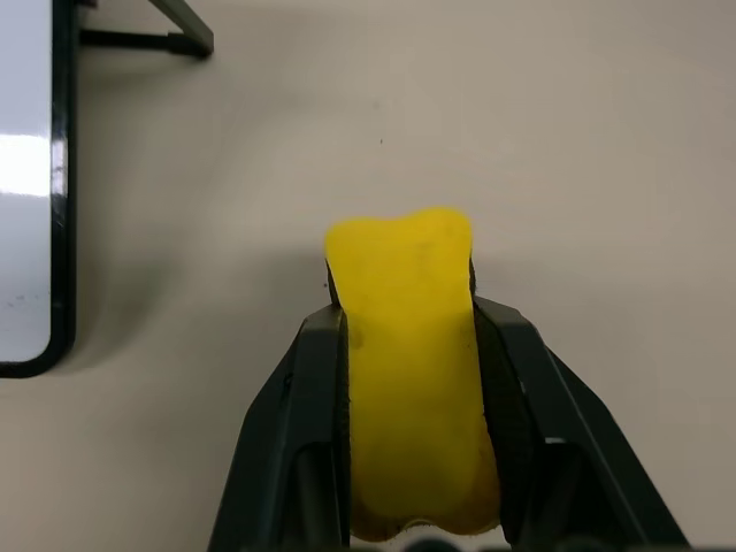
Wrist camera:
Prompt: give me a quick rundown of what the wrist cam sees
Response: A black two-jaw gripper is holding a yellow object over a plain light-colored surface. At the left edge there's part of a white panel with a black frame, with a dark bracket-like piece near the top.

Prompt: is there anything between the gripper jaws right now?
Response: Yes, the jaws are closed on something.

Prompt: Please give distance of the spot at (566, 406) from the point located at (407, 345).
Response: 0.032 meters

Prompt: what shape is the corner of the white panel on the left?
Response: Its visible corner is rounded.

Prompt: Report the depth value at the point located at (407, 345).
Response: 0.089 meters

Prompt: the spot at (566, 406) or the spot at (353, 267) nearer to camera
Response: The spot at (566, 406)

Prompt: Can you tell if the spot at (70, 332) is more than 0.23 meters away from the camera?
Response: No

